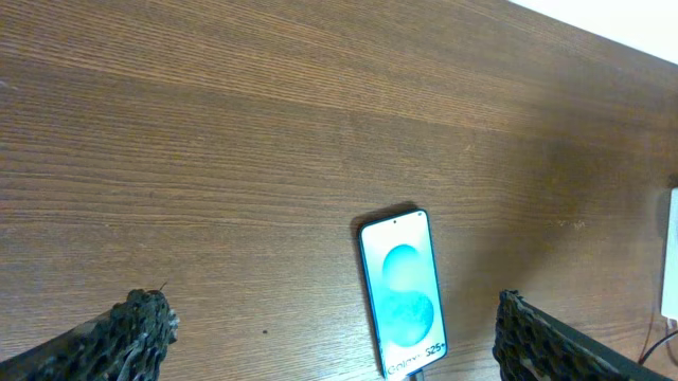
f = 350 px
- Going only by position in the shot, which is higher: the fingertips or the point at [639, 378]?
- In the shot, the fingertips appear higher than the point at [639, 378].
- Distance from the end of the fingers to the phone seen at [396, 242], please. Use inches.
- About 9.1 in from the phone seen at [396, 242].
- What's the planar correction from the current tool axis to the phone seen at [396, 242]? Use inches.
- The gripper should go 2.1 in right and 4.4 in down.
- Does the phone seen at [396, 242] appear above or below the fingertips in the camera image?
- In the camera image, the phone seen at [396, 242] is above the fingertips.
